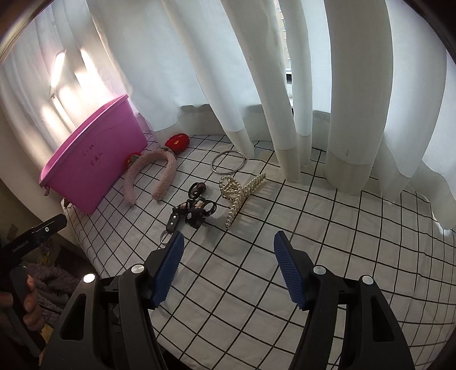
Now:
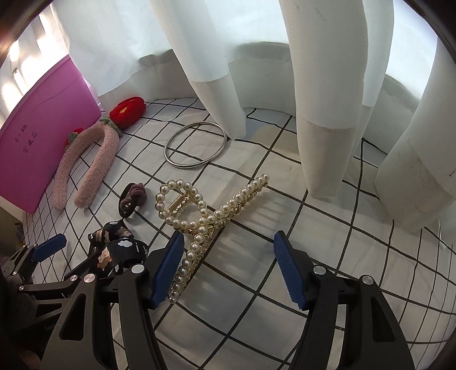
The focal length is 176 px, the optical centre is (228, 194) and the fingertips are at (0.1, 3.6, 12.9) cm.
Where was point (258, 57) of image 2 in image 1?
[258, 112]
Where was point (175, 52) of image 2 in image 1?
[212, 107]
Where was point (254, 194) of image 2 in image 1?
[259, 181]
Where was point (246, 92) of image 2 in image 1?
[253, 132]
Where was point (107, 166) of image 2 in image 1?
[172, 176]
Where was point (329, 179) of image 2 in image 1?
[292, 172]
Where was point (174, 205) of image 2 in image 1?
[226, 186]
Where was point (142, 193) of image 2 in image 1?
[204, 186]
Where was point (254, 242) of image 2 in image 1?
[261, 201]
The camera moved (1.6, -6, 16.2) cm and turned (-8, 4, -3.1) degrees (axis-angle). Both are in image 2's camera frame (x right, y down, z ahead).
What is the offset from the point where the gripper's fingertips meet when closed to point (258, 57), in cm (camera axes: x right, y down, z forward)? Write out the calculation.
Same point in image 1: (258, 112)
Lens distortion: too large to triangulate
Depth ≈ 14.6 cm
Right of the camera ≈ 3.2 cm
Down from the camera ≈ -14.9 cm
Offset = (right, down, depth) − fingertips = (3.2, -14.9, 14.6) − (0.1, 3.6, 12.9) = (3.1, -18.5, 1.7) cm
Between the fingers? no
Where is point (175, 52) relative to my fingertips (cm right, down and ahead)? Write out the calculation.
Same point in image 1: (212, 107)
Lens distortion: too large to triangulate
Depth ≈ 11.3 cm
Right of the camera ≈ -4.7 cm
Down from the camera ≈ -12.6 cm
Offset = (right, down, depth) − fingertips = (-4.7, -12.6, 11.3) − (0.1, 3.6, 12.9) = (-4.8, -16.2, -1.6) cm
Between the fingers? no
